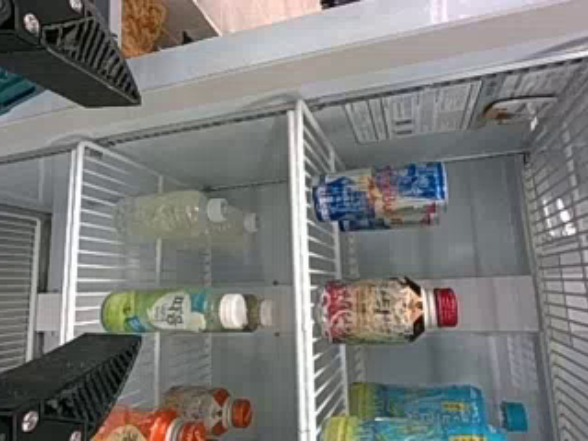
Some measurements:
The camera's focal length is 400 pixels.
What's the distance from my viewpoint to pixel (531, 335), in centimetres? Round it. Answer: 61 cm.
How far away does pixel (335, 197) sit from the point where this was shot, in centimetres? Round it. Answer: 41 cm.
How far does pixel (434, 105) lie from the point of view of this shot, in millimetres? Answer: 452 mm.
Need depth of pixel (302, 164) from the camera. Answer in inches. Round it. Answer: 15 in.
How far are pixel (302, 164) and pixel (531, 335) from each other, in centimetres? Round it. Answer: 47 cm.
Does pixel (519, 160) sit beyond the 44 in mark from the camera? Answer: No.
